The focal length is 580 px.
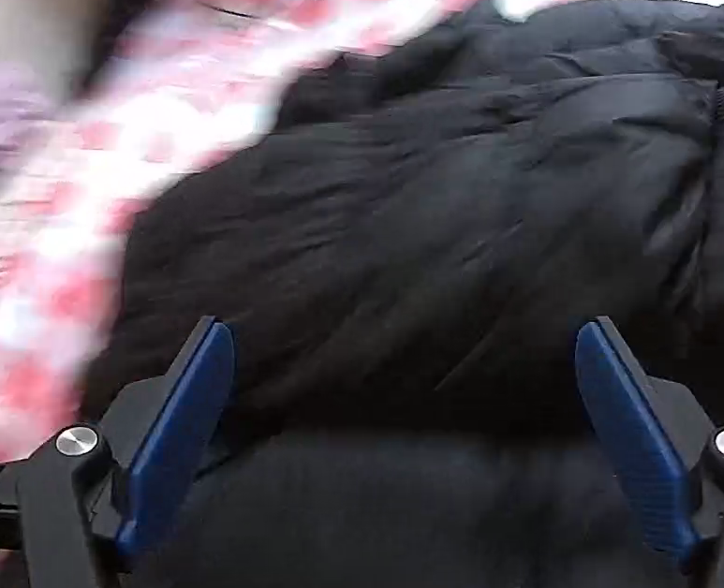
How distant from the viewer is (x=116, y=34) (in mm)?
827

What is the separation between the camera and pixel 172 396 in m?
0.096

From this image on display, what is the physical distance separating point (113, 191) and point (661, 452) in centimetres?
66.6

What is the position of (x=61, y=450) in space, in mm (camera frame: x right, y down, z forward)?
(-45, 26, 77)

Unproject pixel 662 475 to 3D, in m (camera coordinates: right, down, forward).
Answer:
(0.043, 0.029, 0.074)

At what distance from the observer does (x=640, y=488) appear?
0.266ft

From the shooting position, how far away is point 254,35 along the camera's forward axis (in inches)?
29.64

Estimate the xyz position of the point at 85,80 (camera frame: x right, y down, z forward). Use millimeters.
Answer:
(-488, -347, 866)

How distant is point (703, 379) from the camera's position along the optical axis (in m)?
0.173

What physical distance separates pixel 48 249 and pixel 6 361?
140mm

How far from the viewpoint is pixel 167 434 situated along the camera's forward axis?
8.9 cm

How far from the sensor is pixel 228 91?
723 millimetres

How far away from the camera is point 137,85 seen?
75.6 centimetres

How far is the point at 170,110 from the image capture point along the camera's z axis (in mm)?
708
